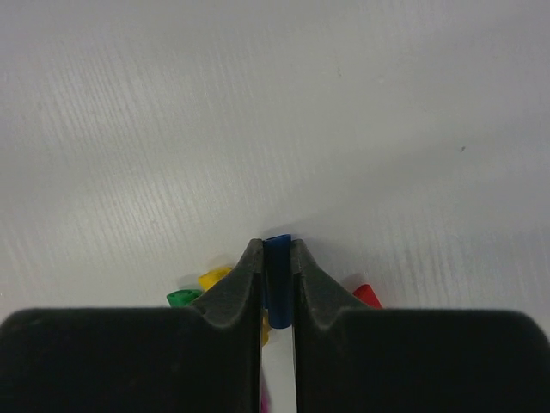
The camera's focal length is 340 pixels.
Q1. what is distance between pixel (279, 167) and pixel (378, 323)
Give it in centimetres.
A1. 11.7 cm

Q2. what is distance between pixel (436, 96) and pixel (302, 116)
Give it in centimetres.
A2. 5.5 cm

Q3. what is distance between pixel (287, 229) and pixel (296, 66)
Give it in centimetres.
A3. 6.9 cm

